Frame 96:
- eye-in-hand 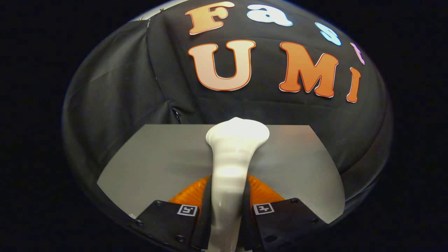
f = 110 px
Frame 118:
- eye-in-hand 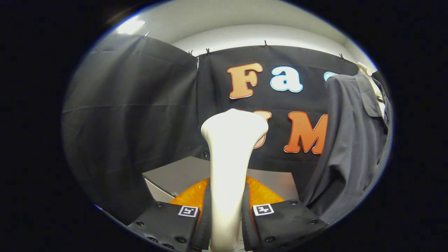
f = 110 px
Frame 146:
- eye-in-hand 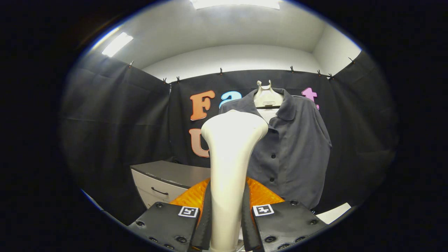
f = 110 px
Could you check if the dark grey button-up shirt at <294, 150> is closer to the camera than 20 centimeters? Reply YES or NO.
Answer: NO
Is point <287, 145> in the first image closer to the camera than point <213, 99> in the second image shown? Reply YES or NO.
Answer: YES
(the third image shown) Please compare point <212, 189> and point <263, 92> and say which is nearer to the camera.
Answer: Point <212, 189>
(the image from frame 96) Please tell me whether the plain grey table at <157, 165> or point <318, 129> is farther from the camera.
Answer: Point <318, 129>
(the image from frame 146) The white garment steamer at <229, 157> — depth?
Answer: 12.1 centimeters
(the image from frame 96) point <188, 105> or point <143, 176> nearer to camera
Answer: Point <143, 176>
